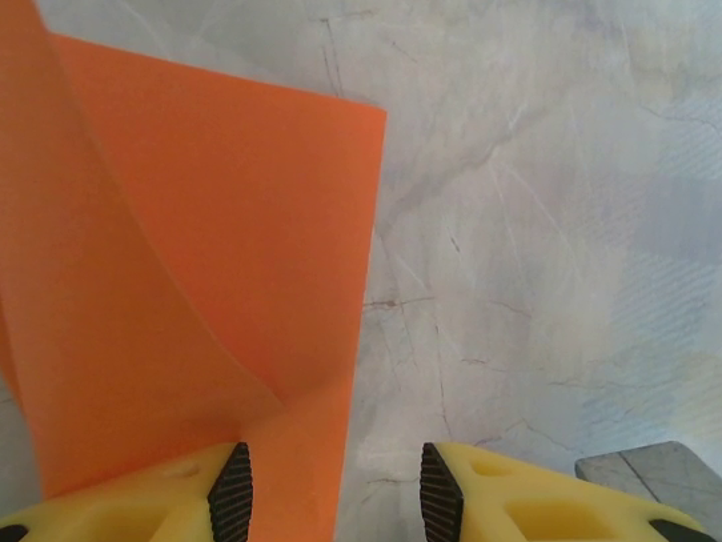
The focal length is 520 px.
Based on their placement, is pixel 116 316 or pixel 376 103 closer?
pixel 116 316

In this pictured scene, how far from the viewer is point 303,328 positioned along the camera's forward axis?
0.323 feet

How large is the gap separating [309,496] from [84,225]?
0.073m

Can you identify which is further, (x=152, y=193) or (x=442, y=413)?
(x=442, y=413)

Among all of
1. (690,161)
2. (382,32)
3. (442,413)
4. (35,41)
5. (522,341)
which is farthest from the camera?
(690,161)

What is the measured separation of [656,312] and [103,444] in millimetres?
230

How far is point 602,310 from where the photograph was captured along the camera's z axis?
0.194 meters

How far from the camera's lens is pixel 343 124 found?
0.094 meters

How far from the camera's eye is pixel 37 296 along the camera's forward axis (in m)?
0.066

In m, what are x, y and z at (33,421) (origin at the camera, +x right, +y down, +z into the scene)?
(-0.046, 0.021, 0.070)

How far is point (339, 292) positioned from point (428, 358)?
0.125 ft

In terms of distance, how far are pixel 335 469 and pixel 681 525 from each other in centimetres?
6.8

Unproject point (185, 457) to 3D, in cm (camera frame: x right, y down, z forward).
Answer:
(-2.8, 2.9, 8.0)

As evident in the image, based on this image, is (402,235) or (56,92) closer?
(56,92)

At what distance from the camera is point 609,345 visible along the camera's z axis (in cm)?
20.7

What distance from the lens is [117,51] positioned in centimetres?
6.7

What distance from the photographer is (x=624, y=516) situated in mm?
65

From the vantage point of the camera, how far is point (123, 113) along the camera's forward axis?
0.069 metres

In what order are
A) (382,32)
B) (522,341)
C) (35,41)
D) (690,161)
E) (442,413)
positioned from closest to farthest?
1. (35,41)
2. (382,32)
3. (442,413)
4. (522,341)
5. (690,161)

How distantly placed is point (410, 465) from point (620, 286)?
0.380ft

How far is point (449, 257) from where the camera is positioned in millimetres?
126

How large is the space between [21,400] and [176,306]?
2.4 centimetres

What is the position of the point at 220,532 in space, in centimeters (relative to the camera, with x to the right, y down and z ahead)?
(-2.0, 3.6, 7.1)
